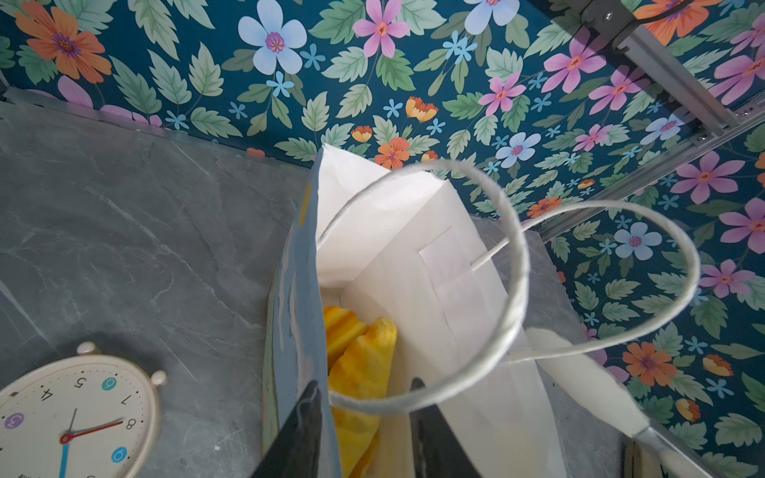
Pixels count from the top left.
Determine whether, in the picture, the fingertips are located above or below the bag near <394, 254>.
The fingertips appear below the bag near <394, 254> in the picture.

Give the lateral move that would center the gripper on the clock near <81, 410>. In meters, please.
That's 0.251 m to the left.

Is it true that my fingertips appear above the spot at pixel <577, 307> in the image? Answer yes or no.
No.

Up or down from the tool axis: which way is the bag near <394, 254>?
To aim directly at the bag near <394, 254>, the end effector must shift, in its own frame, down.

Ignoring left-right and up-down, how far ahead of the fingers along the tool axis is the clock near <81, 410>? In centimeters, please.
Still 8.9 cm.

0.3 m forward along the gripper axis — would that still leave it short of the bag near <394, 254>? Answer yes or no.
no

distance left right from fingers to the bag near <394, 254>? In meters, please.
0.030 m to the right to line up with the bag near <394, 254>.

